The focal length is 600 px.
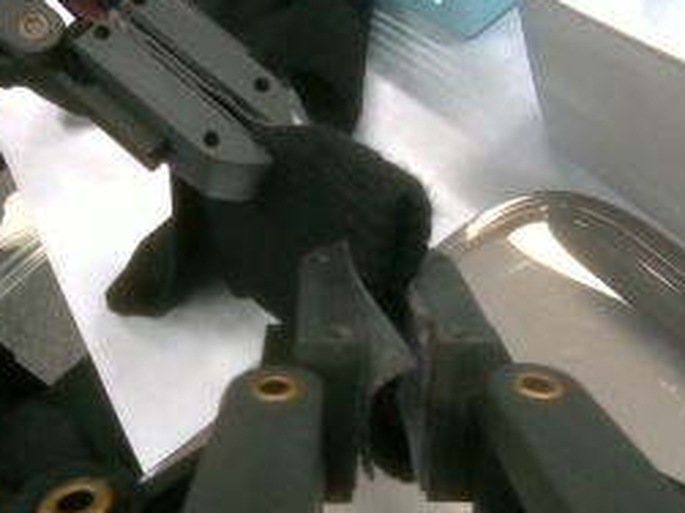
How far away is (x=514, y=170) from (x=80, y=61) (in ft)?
0.49

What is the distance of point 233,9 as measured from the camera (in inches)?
11.57

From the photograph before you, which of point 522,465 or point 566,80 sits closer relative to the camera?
point 522,465

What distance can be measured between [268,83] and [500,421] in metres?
0.07

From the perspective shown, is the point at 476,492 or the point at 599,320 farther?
the point at 599,320

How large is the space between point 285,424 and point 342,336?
0.02 meters

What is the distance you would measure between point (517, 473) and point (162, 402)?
0.18 m

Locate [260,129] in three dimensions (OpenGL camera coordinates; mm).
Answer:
(-15, 23, -109)

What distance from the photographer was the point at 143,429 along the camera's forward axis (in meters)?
0.21

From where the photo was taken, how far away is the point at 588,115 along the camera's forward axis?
0.17 metres

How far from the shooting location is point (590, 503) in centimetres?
5.2

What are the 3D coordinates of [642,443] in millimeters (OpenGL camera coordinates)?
(76, -48, -154)

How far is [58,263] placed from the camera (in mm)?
272

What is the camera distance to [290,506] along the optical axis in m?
0.05

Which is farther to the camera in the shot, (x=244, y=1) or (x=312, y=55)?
(x=244, y=1)

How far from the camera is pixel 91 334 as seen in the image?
0.24 meters

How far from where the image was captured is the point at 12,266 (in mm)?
1348
